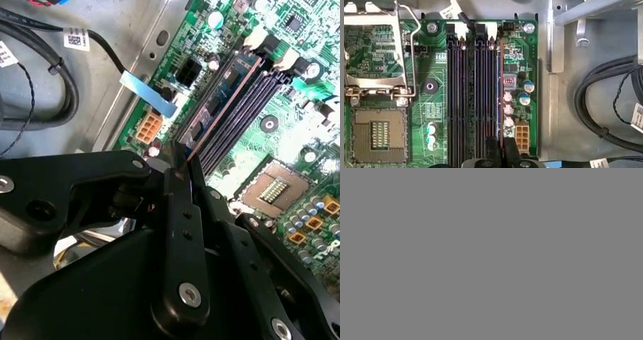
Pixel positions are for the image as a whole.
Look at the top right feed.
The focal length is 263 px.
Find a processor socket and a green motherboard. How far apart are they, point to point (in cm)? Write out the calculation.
Processor socket: at (378, 134), depth: about 19.7 cm
Green motherboard: at (429, 121), depth: about 19.8 cm
Offset across the image: about 3.9 cm
Depth offset = 19.8 - 19.7 = 0.1 cm
Distance = sqrt(offset across the image^2 + depth offset^2) = sqrt(3.9^2 + 0.1^2) = 3.9 cm
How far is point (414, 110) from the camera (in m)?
0.198
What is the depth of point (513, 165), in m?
0.115
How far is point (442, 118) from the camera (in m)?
0.199
